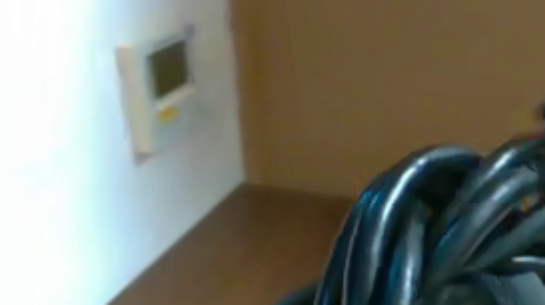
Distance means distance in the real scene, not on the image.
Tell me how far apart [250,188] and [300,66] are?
198 millimetres

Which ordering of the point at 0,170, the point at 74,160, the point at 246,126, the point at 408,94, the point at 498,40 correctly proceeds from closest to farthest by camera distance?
the point at 0,170 → the point at 74,160 → the point at 498,40 → the point at 408,94 → the point at 246,126

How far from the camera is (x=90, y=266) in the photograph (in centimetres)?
69.4

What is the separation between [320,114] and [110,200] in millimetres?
315

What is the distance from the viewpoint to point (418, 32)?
2.600 ft

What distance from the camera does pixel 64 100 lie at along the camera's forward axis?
63.8 centimetres

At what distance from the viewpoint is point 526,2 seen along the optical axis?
720 mm

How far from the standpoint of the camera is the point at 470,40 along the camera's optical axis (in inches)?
30.15

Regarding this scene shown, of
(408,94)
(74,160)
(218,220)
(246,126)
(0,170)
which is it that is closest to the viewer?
(0,170)

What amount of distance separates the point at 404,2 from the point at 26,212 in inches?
18.77

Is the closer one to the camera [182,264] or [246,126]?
[182,264]

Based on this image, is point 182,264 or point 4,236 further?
point 182,264

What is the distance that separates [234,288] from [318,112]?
0.929 ft

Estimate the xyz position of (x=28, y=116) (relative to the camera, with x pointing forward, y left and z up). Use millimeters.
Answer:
(600, 204, 30)

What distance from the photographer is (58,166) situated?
63.9 centimetres

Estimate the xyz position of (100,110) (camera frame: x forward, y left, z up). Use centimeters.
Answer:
(68.5, 16.6, 4.1)

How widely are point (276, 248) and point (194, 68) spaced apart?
23.8cm

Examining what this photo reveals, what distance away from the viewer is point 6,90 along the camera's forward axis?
22.67 inches

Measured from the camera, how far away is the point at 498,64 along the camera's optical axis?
760mm

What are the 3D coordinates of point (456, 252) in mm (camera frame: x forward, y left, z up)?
(111, -33, -18)

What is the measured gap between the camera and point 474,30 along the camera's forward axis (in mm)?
760

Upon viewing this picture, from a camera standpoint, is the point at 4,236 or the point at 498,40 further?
the point at 498,40

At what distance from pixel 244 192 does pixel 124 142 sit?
0.271 meters
